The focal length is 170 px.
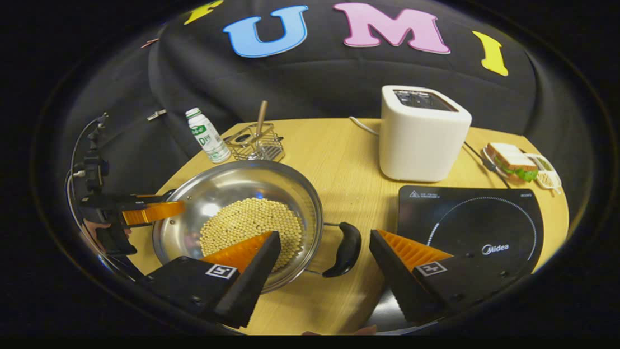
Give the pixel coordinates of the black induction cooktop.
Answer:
(468,226)

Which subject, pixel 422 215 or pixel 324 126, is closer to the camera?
pixel 422 215

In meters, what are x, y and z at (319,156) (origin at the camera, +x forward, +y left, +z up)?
(0.374, -0.021, 0.045)

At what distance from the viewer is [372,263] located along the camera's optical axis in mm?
172

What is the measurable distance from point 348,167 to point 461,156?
0.952ft

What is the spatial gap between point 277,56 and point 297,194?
597 mm

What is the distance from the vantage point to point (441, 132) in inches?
6.54

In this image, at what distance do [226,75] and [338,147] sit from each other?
664 mm

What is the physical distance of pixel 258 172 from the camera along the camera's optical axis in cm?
26.4

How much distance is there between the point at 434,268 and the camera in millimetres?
55

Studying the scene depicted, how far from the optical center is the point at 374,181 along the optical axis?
0.938 feet

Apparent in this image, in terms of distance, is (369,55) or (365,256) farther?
(369,55)

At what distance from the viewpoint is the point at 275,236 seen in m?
0.134

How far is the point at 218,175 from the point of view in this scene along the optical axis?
262mm

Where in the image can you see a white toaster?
(423, 133)

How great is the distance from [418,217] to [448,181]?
0.153 meters

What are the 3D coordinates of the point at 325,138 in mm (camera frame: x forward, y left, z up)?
(433, -39, 107)

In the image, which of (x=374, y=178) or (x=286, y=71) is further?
(x=286, y=71)

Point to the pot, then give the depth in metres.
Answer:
(227, 186), 0.268 metres

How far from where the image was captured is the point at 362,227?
0.720 ft
